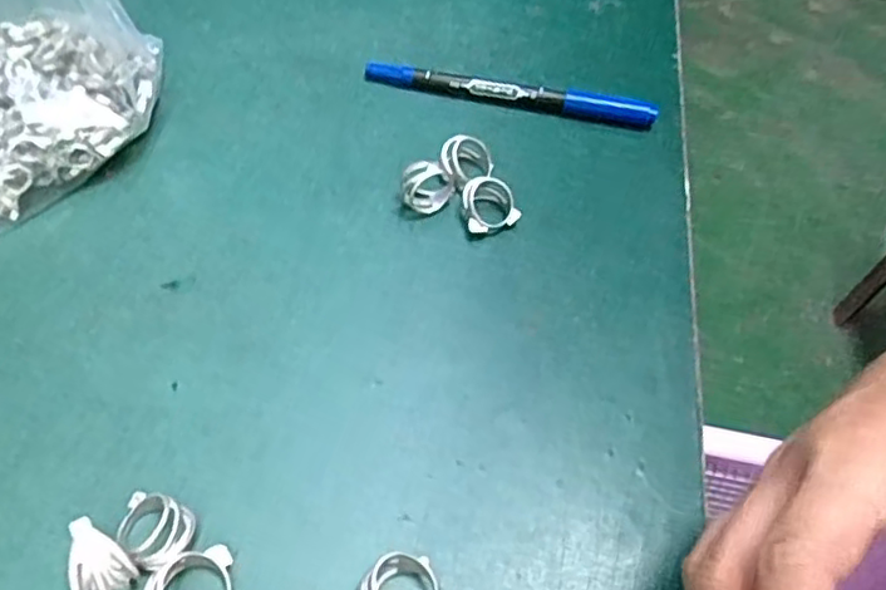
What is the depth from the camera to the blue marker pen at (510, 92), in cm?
36.4
